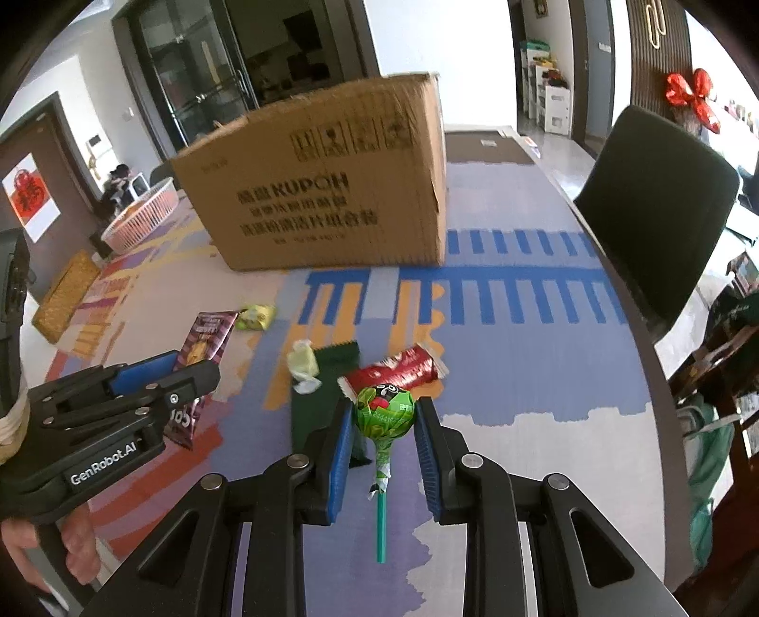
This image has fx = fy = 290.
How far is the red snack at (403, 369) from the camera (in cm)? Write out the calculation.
Actual span ≈ 6.0 cm
Edges: (343, 392), (437, 358)
Span in the image = √((437 - 343)² + (392 - 358)²) = 100 px
Depth = focal length × actual span / span in the image = 290 × 6.0 / 100 = 17.4 cm
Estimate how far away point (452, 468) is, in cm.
7.5
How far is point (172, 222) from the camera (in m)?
0.492
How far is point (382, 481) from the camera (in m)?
0.115
